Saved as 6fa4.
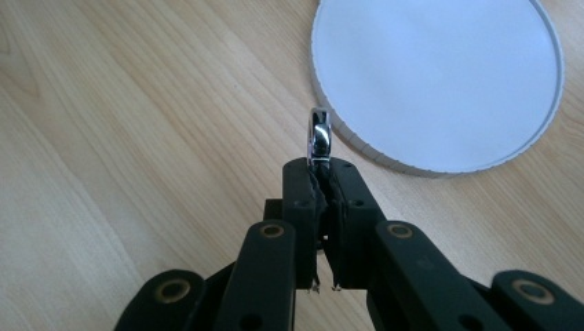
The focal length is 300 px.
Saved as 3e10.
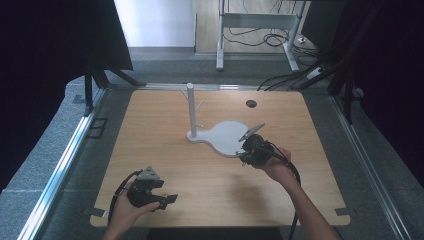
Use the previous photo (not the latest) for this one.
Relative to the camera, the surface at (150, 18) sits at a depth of 213 millimetres.
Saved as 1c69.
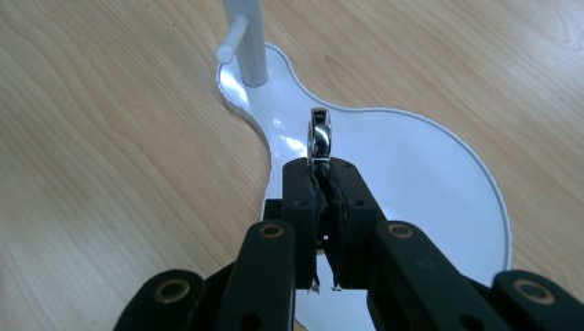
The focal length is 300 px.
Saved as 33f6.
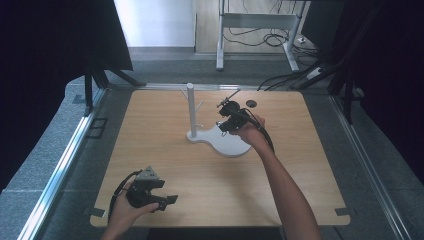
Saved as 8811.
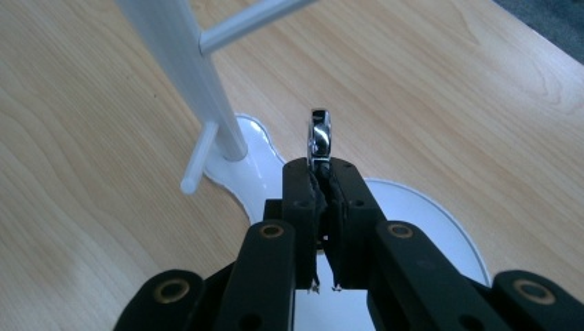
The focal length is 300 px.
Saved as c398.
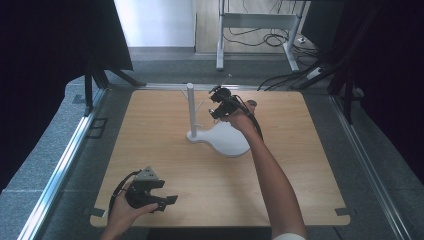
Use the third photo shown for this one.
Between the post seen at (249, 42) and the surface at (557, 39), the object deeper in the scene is the surface at (557, 39).
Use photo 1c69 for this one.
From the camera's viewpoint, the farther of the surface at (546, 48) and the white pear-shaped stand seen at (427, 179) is the surface at (546, 48).
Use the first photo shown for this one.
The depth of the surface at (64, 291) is 174 millimetres.
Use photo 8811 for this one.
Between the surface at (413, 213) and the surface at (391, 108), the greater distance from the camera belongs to the surface at (391, 108).
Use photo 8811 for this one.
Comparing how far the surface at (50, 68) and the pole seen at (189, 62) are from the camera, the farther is the surface at (50, 68).
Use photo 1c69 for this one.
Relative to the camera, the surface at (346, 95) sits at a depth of 241 millimetres.
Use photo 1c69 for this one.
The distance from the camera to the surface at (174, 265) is 208 millimetres.
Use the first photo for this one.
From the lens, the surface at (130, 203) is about 186 millimetres away.
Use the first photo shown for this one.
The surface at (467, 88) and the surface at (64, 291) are 279 millimetres apart.
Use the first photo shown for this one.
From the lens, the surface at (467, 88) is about 195 millimetres away.
